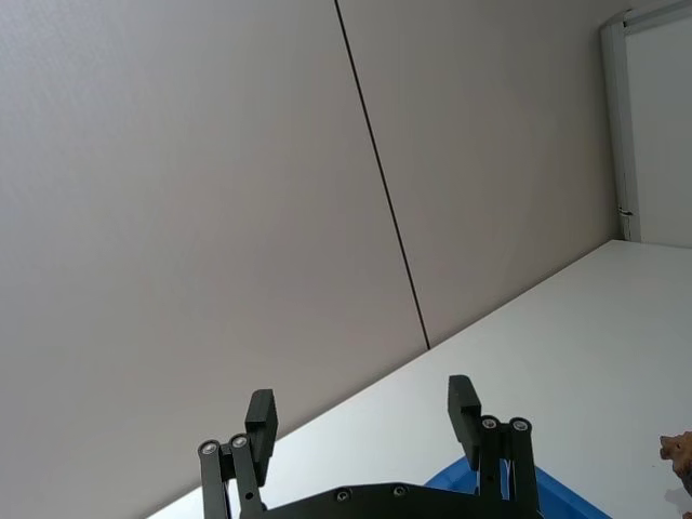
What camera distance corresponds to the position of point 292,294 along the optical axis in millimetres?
505

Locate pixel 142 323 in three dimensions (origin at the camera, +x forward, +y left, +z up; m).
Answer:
(0.433, 0.210, -0.072)

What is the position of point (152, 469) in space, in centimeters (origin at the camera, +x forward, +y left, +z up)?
(45.5, 21.0, -23.4)

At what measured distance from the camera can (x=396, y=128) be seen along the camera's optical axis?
0.538 metres

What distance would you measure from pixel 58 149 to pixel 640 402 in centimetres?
60.0

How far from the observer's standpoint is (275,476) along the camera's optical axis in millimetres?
456

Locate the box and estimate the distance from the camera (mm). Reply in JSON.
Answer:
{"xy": [556, 498], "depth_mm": 277}

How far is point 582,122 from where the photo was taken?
27.37 inches

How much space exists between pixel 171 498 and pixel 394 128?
50.3cm

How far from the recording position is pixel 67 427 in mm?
413

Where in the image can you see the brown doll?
[679,448]

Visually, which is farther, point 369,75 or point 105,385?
point 369,75

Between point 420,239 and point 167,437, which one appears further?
point 420,239

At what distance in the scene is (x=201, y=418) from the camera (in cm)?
47.4

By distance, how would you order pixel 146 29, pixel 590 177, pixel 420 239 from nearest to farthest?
pixel 146 29 < pixel 420 239 < pixel 590 177

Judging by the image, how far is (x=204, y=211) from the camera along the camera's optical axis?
44.6 centimetres

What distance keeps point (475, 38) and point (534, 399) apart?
46.3 centimetres

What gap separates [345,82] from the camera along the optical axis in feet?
1.637

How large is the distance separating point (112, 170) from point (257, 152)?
0.469 feet
